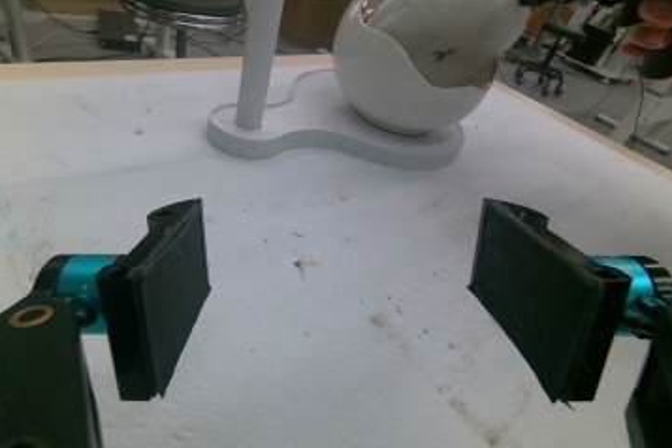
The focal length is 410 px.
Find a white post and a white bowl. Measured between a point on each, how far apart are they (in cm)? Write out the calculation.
White post: at (256, 46), depth ≈ 26.8 cm
White bowl: at (411, 106), depth ≈ 31.3 cm
Offset across the image ≈ 11.6 cm
Depth offset = 31.3 − 26.8 = 4.5 cm
Straight-line distance = √(offset across the image² + depth offset²) = √(11.6² + 4.5²) = 12.4 cm
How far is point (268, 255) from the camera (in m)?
0.227
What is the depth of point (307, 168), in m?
0.304
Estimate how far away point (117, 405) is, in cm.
15.0
